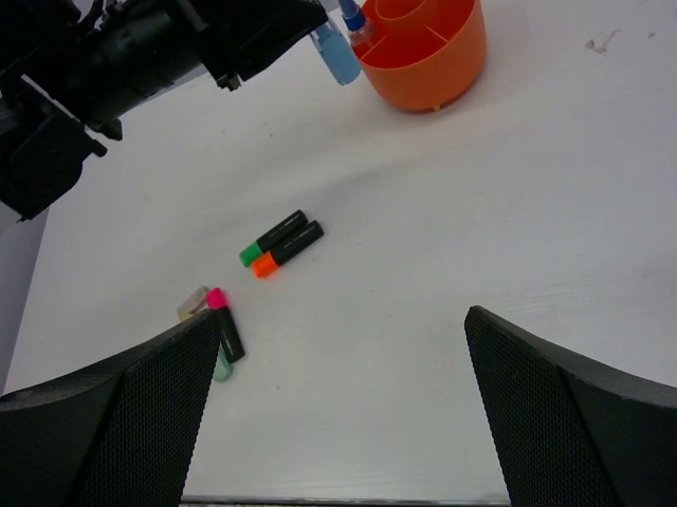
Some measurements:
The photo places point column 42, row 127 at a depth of 11.1in.
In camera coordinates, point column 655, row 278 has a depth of 14.1in.
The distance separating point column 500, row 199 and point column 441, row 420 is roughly 9.3in.
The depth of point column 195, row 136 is 28.4in.
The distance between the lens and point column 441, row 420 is 15.6in.
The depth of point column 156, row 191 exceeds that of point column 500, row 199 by 10.9in.
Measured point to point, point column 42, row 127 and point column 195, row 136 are 18.2in apart.
